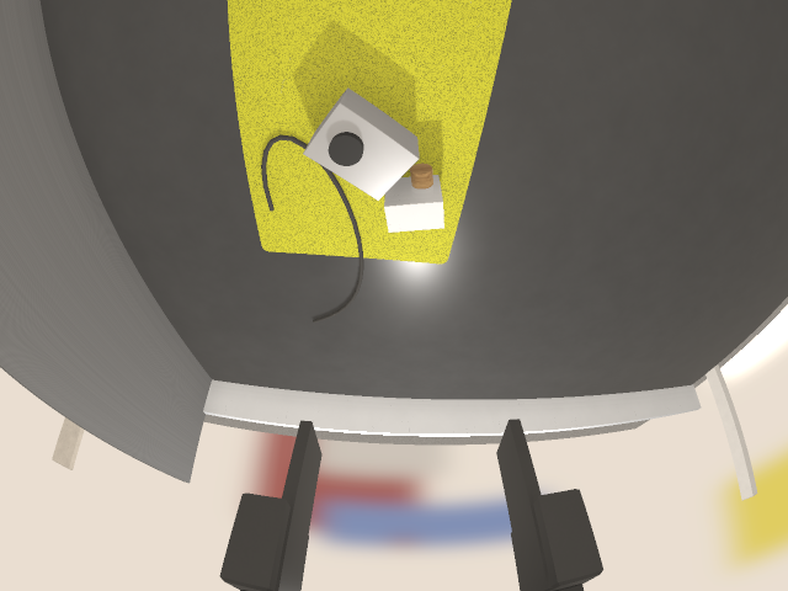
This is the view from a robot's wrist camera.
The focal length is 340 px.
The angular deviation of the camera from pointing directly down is 50 degrees.
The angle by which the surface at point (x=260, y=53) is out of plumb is 90 degrees.
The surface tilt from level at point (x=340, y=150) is 0 degrees.
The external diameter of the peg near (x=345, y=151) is 0.034 metres.
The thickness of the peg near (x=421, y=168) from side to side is 0.026 metres.
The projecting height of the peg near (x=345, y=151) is 0.009 metres.
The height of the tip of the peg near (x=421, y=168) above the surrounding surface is 0.020 metres.
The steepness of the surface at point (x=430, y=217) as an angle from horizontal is 0 degrees.
